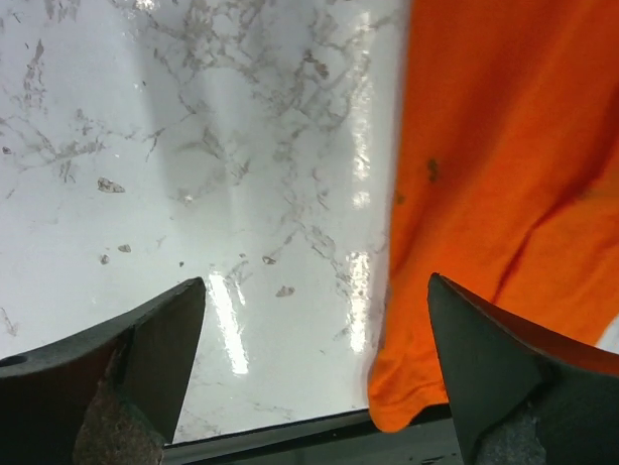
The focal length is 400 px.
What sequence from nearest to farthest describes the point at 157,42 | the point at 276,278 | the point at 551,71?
the point at 157,42 < the point at 551,71 < the point at 276,278

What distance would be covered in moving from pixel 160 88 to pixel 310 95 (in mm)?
59

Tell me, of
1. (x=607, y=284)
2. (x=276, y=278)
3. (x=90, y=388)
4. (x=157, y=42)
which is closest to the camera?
(x=90, y=388)

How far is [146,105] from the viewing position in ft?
0.51

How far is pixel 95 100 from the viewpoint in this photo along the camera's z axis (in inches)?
6.00

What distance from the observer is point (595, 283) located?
254 millimetres

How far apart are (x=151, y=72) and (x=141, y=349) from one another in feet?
0.34

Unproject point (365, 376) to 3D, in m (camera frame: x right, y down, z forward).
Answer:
(0.041, 0.105, 0.286)

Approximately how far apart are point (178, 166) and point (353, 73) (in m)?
0.08

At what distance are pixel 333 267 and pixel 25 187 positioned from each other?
14.8 cm

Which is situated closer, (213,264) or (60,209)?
(60,209)

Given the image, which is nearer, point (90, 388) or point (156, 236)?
point (90, 388)

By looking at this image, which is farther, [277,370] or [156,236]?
[277,370]

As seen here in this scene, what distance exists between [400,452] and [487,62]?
33.6 centimetres

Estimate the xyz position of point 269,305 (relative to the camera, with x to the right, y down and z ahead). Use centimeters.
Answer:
(-2.3, 4.2, 22.9)

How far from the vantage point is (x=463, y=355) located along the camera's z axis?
0.11m

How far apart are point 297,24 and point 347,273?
5.10 inches

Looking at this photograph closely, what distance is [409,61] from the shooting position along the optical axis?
16.1 centimetres

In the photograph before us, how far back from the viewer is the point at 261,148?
174 mm

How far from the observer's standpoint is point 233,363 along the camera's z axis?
25.4cm

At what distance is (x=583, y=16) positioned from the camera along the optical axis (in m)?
0.16

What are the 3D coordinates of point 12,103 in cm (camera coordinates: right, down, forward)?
(-11.0, -4.8, 14.9)

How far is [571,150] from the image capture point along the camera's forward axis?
19.6 cm
